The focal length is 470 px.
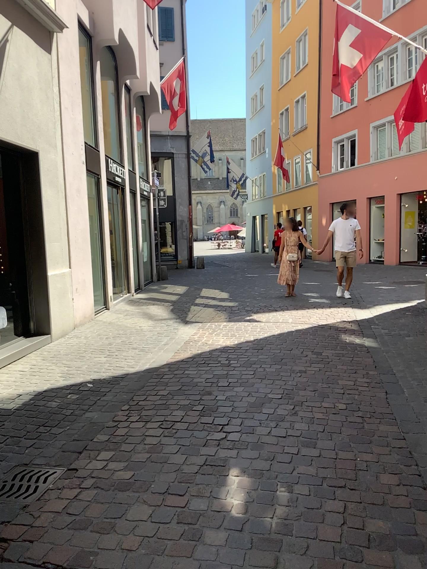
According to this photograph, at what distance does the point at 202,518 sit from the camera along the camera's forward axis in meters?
2.24

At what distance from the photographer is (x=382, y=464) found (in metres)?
2.74

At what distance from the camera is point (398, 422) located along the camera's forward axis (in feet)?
11.0

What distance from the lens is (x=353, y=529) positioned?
2.15 metres

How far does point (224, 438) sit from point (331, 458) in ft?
2.27

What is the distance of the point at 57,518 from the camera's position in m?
2.31

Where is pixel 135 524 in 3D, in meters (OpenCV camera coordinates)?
(-0.37, 1.13, 2.21)

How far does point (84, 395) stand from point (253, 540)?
2.33 m

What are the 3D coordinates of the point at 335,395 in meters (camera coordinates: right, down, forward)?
(0.98, 0.91, 3.84)

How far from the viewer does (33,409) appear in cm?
373

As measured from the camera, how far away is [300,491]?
2.46 metres

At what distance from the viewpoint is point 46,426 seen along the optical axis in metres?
3.42

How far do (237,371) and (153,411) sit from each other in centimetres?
116

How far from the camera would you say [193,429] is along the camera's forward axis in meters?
3.27

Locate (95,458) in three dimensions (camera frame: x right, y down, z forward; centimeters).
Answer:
(-73, 107, 291)
